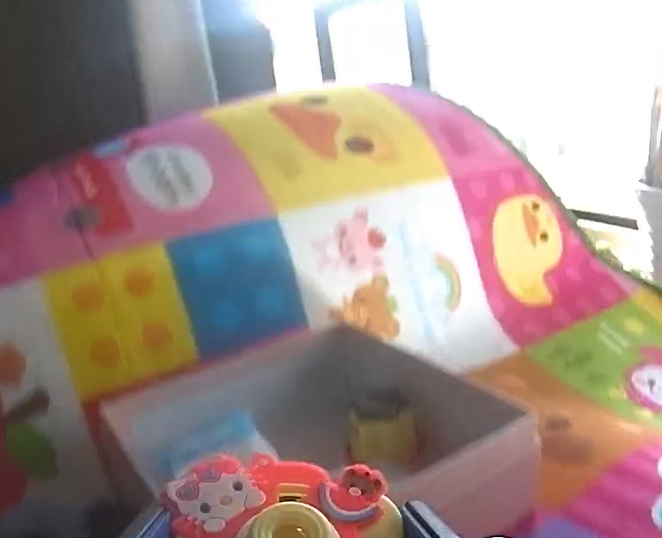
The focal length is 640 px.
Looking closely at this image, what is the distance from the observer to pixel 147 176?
518 mm

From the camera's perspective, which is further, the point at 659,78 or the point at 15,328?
the point at 659,78

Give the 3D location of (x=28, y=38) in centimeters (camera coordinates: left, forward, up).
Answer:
(56.4, 108.3, 46.1)

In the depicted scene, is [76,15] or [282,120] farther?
[76,15]

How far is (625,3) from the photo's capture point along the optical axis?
1.84 m

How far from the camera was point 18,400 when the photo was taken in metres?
0.40

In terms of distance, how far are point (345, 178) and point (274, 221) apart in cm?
8.7

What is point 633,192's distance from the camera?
1.71 metres

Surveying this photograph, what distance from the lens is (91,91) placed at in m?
0.85

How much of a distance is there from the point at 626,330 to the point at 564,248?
11.7 cm

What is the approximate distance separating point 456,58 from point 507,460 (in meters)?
2.55

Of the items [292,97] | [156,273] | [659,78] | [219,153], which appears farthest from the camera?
[659,78]

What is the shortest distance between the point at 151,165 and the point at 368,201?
7.62 inches

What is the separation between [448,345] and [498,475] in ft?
0.90

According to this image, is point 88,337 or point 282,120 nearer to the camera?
point 88,337

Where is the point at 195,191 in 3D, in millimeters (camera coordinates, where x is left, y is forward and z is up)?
(110, 519, 65)

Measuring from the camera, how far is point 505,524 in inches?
12.97

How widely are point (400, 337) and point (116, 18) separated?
1.603ft

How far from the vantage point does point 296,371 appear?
1.518ft

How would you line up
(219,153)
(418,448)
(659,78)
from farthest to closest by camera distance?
(659,78) → (219,153) → (418,448)

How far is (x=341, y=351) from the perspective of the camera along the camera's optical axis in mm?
480

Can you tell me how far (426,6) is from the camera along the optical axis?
262.9 centimetres

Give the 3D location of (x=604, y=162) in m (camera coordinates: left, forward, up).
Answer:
(-0.975, 2.136, 0.402)
